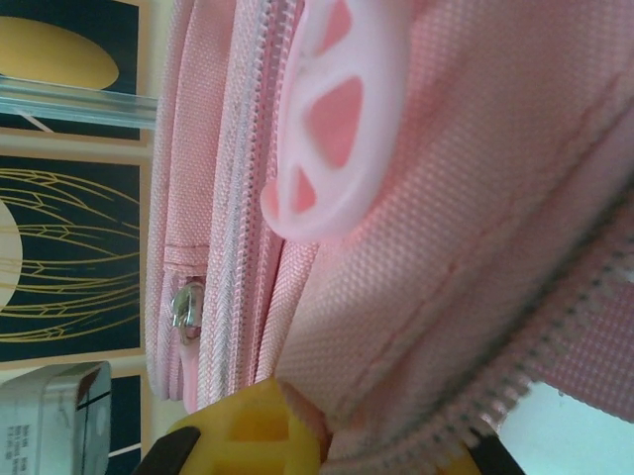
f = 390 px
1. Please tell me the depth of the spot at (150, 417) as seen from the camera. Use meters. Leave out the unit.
0.615
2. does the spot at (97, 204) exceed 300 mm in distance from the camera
yes
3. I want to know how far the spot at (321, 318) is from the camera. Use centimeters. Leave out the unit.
6.9
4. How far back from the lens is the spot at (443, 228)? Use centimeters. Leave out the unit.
6.0
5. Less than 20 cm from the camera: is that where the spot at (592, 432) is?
yes
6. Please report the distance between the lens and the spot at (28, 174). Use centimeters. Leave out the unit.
59.5
